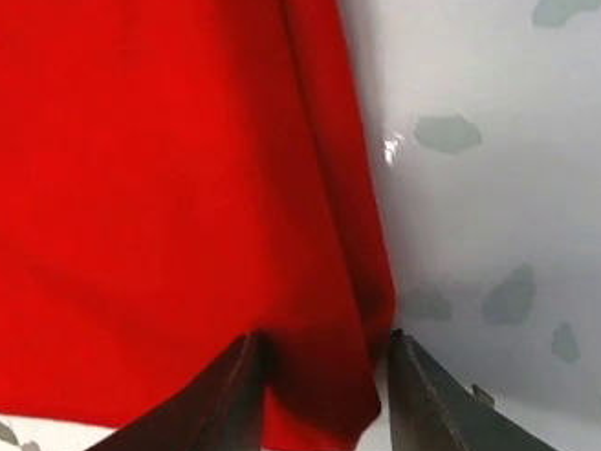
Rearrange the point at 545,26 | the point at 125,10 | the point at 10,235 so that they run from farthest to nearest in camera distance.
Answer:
the point at 10,235, the point at 125,10, the point at 545,26

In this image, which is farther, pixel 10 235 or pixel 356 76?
pixel 10 235

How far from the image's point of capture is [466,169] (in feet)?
0.421

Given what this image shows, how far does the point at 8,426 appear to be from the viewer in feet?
0.725

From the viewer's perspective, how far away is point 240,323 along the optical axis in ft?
0.495

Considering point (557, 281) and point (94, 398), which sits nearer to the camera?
point (557, 281)

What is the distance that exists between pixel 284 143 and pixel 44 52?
0.053m

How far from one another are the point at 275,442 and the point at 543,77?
3.84 inches

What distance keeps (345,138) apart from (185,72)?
3.2cm

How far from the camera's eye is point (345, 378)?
0.484 ft

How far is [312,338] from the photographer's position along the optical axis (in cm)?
14.5

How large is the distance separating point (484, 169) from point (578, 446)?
6.1 centimetres

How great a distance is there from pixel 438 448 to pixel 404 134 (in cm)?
6.1

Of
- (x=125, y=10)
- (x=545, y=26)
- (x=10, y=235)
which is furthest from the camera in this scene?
(x=10, y=235)

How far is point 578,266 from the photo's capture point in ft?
0.415

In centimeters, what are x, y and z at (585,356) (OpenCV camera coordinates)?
(5.4, 2.5, 13.2)

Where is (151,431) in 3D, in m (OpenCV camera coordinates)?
(-0.019, 0.027, 0.093)

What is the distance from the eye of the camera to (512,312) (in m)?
0.135

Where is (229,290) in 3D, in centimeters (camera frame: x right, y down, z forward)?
(-1.4, 1.3, 14.9)

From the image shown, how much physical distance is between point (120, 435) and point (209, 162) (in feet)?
0.200

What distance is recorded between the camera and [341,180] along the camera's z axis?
0.132m

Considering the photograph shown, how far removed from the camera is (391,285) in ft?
0.458
